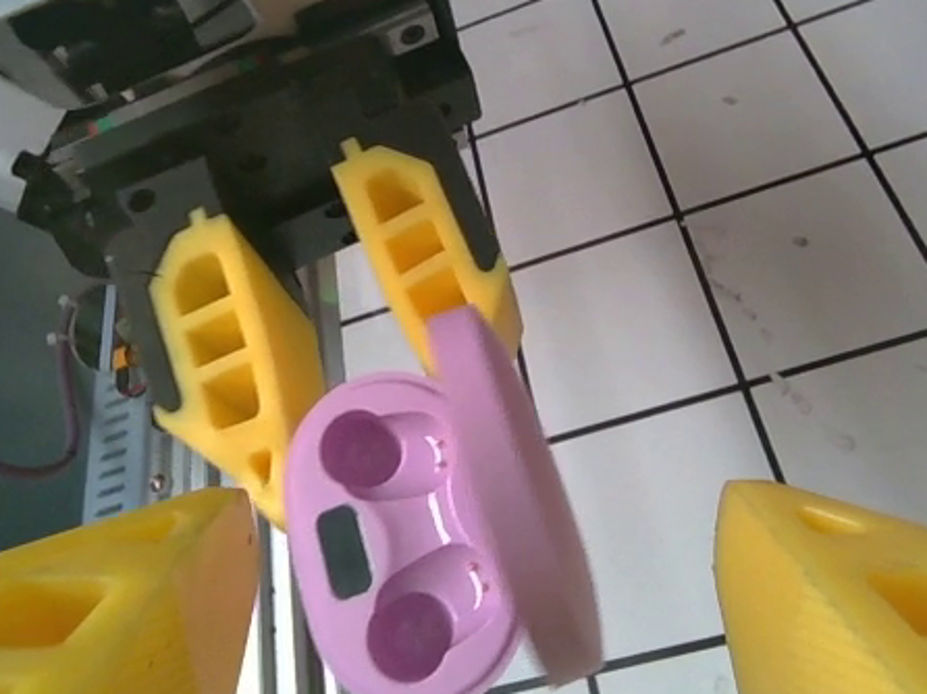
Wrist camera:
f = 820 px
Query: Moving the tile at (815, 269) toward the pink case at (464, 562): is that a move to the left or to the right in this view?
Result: left
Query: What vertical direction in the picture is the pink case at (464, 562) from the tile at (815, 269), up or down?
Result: down
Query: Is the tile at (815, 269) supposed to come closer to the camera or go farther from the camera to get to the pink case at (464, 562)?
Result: closer
